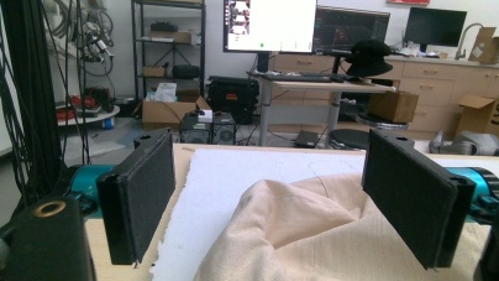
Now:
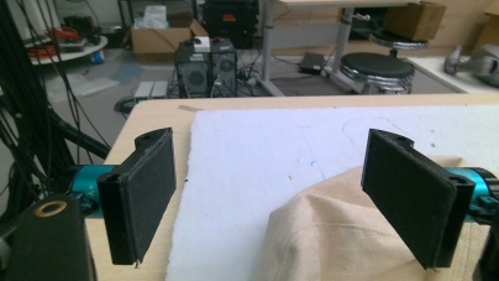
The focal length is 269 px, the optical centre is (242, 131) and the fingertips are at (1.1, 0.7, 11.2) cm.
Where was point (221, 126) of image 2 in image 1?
[214, 159]
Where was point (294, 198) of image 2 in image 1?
[256, 182]
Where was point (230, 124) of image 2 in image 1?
[221, 158]
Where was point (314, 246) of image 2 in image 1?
[263, 207]
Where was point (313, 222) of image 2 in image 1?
[266, 191]
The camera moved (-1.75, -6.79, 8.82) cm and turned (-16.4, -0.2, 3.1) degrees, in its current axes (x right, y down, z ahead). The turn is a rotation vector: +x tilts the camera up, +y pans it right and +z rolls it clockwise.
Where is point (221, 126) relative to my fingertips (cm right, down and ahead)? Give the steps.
Same point in image 1: (214, 159)
Lens distortion: small
Corrected for the turn = (214, 159) rotated by (16.4, 0.2, -3.1) degrees = (214, 83)
Parallax in y = 83 - 126 = -43 px
Pixels from centre = 83 - 131 = -48 px
Depth = (focal length * move down - pixels from centre * move ahead) / parallax = (269 * (-6.79) - (-48) * 8.82) / (-43) = (-1826.51 - (-423.36)) / (-43) = -1403.15 / (-43) = 32.6 cm
Right of the camera = (x - centre x) * depth / focal length = (221 - 242) * 32.6 / 269 = -2.5 cm
Down from the camera = (y - centre y) * depth / focal length = (126 - 131) * 32.6 / 269 = -0.6 cm
From the fingertips = (right, down, depth) - fingertips = (-2.5, -0.6, 32.6) - (1.1, 0.7, 11.2) = (-3.6, -1.3, 21.4) cm
Between the fingers? no
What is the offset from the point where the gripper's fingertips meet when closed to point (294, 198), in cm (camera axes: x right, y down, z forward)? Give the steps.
Same point in image 1: (256, 182)
Lens distortion: small
Corrected for the turn = (256, 182) rotated by (16.4, 0.2, -3.1) degrees = (257, 104)
Parallax in y = 104 - 198 = -94 px
Pixels from centre = 104 - 131 = -27 px
Depth = (focal length * move down - pixels from centre * move ahead) / parallax = (269 * (-6.79) - (-27) * 8.82) / (-94) = (-1826.51 - (-238.14)) / (-94) = -1588.37 / (-94) = 16.9 cm
Right of the camera = (x - centre x) * depth / focal length = (294 - 242) * 16.9 / 269 = 3.3 cm
Down from the camera = (y - centre y) * depth / focal length = (198 - 131) * 16.9 / 269 = 4.2 cm
From the fingertips = (right, down, depth) - fingertips = (3.3, 4.2, 16.9) - (1.1, 0.7, 11.2) = (2.2, 3.5, 5.7) cm
Between the fingers? no
